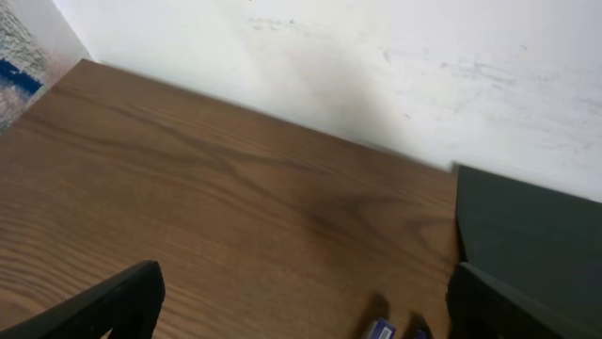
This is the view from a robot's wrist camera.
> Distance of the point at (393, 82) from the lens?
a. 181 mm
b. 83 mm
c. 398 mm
c. 398 mm
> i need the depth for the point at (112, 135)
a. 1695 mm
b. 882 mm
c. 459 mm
c. 459 mm
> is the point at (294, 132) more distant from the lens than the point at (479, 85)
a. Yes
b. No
a. Yes
